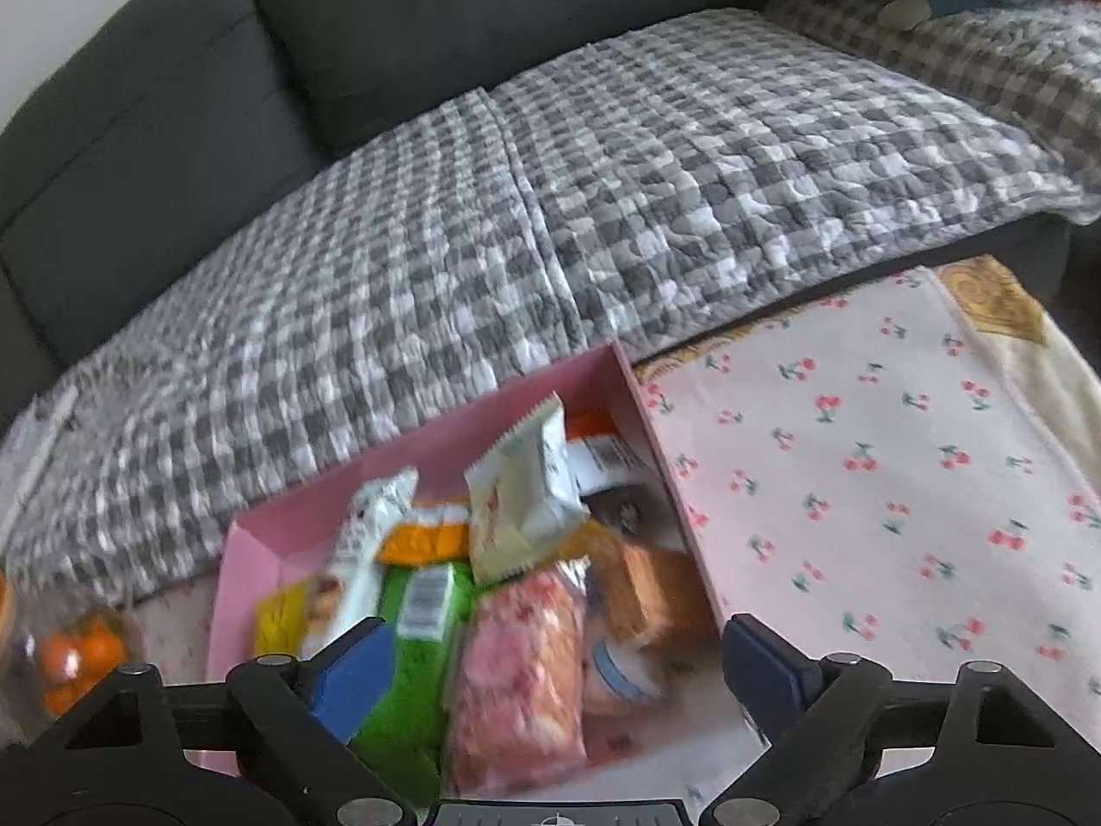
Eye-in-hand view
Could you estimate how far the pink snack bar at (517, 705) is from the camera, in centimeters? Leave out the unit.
19.1
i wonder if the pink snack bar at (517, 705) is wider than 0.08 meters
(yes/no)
no
